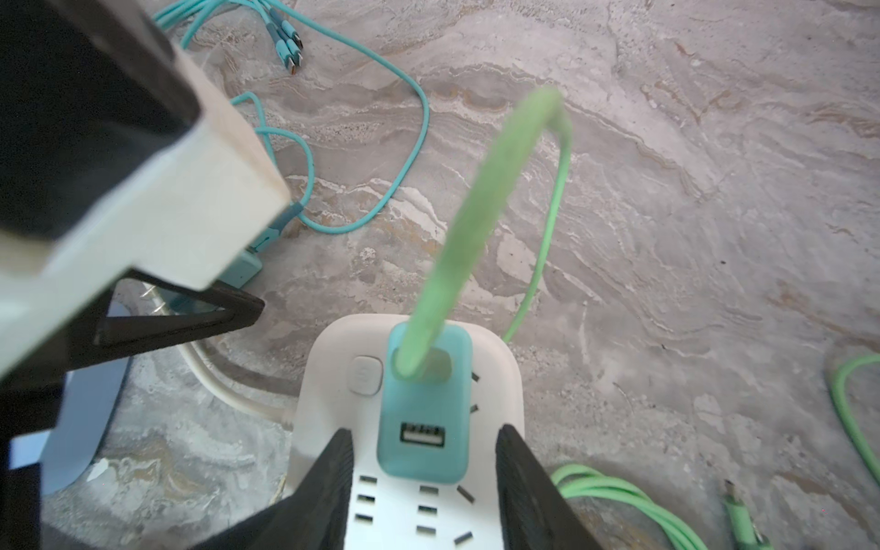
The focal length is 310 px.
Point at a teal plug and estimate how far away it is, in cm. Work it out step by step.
Pixel: (429, 404)
Opposite edges: (382, 399), (470, 406)
Size in the image = sqrt((470 - 382)**2 + (406 - 399)**2) = 88 px
Actual size ~ 2.5 cm
Distance from the camera = focal length * actual size / size in the image = 310 * 2.5 / 88 = 8.8 cm
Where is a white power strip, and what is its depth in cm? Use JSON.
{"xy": [404, 504], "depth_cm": 12.2}
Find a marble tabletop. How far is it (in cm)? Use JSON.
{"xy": [667, 214], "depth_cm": 17.5}
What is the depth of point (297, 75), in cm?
22.5
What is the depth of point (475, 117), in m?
0.20
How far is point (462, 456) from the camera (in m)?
0.08
